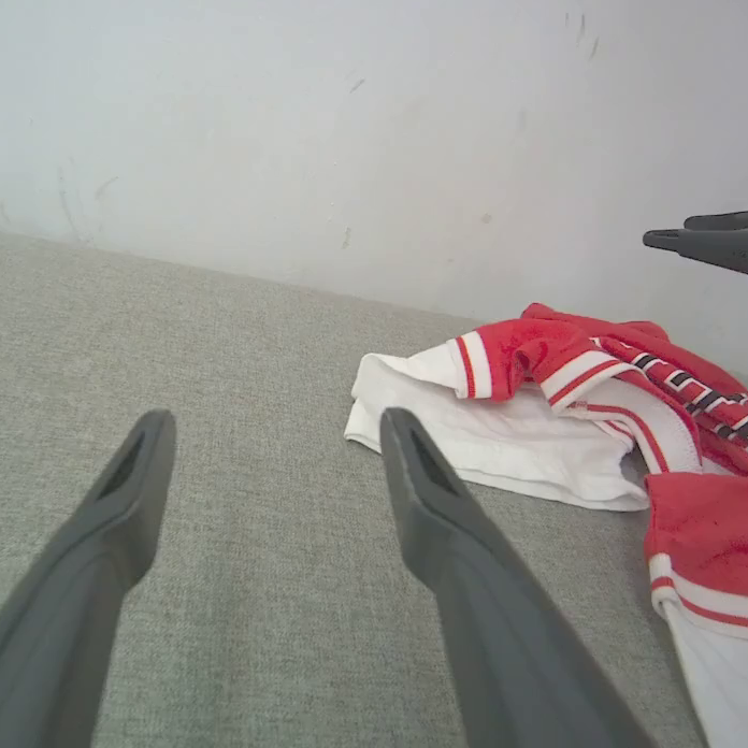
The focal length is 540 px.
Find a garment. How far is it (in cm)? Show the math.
Position in the image: (536, 454)
Endpoints: (357, 374), (621, 459)
Apparent size = √((621 - 357)² + (459 - 374)²) = 277 px
Physical size ≈ 13.7 cm
Distance = focal length · physical size / apparent size = 540 · 13.7 / 277 = 26.7 cm
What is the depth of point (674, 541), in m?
0.194
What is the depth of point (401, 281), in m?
0.546
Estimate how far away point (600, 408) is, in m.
0.271
